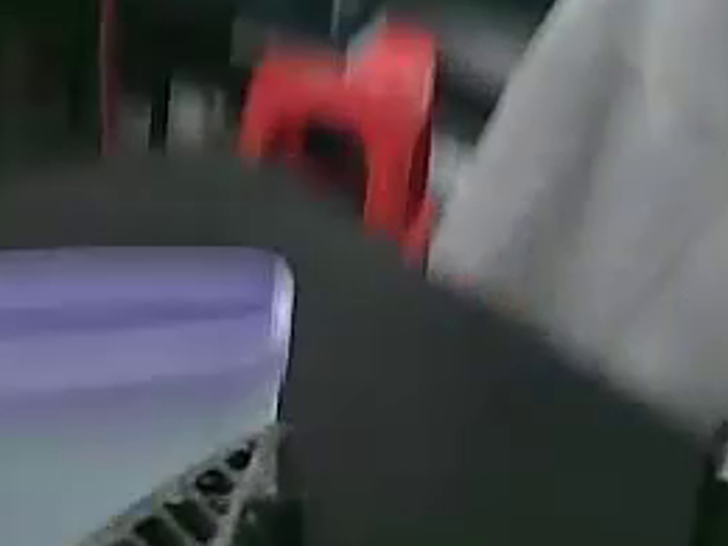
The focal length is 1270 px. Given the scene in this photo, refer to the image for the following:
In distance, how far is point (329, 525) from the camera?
1.675 ft

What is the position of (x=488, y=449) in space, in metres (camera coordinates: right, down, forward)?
(0.055, 0.078, 0.563)

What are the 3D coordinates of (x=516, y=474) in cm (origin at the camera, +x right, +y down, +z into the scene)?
(6.6, 8.7, 55.0)

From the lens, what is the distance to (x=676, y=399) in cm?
61.4

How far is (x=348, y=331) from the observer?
2.062 feet

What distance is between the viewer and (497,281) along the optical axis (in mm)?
686

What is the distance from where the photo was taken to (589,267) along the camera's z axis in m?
0.64

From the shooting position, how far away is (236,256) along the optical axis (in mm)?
674

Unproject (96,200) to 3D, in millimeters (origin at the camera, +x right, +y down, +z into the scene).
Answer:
(-149, -41, 713)

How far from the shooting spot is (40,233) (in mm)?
674

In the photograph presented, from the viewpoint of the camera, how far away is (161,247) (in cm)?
67.4

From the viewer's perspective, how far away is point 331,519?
0.51 metres
